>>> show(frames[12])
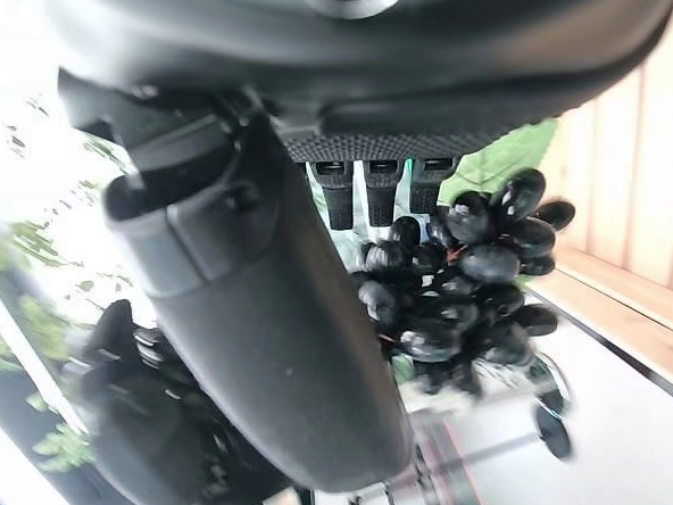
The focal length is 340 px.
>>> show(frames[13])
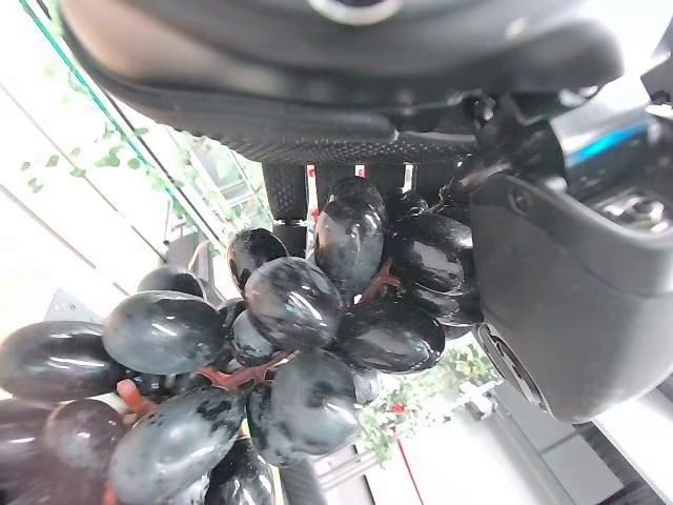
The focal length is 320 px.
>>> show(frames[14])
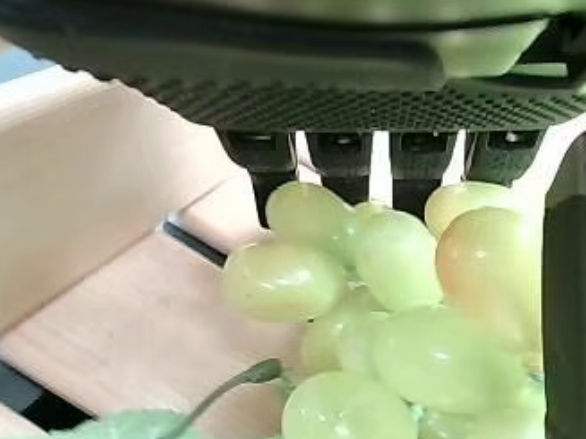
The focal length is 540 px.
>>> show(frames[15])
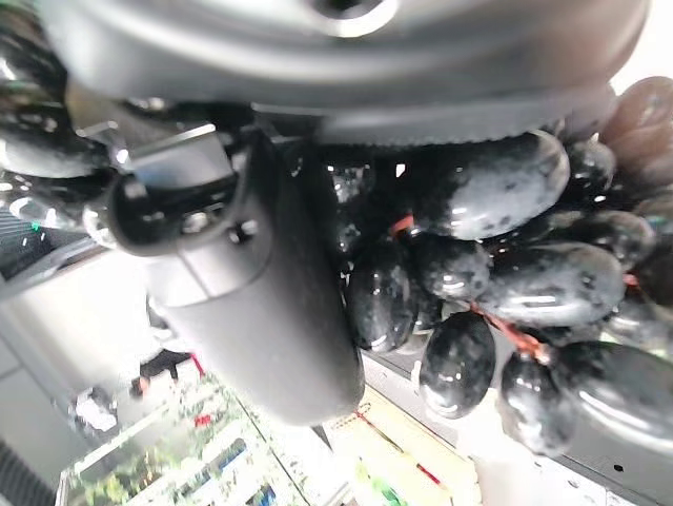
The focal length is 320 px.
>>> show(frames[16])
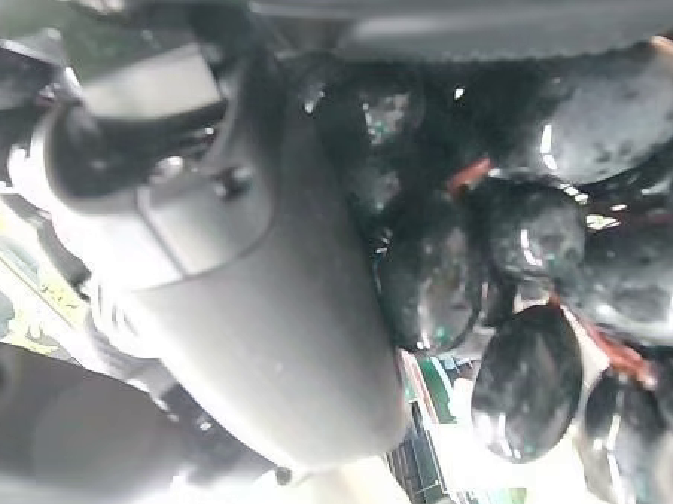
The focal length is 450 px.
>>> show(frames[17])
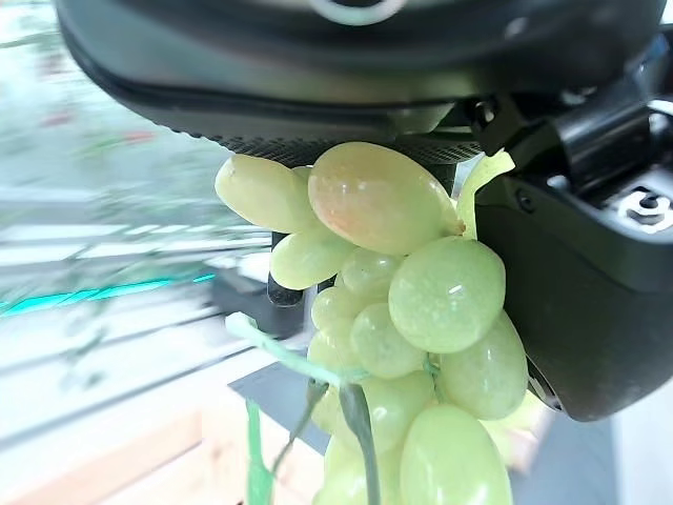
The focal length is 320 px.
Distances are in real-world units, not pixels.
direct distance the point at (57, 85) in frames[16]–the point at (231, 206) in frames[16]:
79 mm
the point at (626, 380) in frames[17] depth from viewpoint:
82 mm
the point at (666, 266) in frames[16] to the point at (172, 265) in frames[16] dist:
97 mm
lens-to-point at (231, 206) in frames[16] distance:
77 mm
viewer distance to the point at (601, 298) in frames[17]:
67 mm
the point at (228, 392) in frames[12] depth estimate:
76 mm
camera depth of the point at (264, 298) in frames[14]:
122 mm
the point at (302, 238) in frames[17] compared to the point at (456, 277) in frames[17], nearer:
the point at (456, 277) in frames[17]
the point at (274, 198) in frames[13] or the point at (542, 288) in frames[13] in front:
the point at (542, 288) in frames[13]
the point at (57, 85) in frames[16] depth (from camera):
121 mm
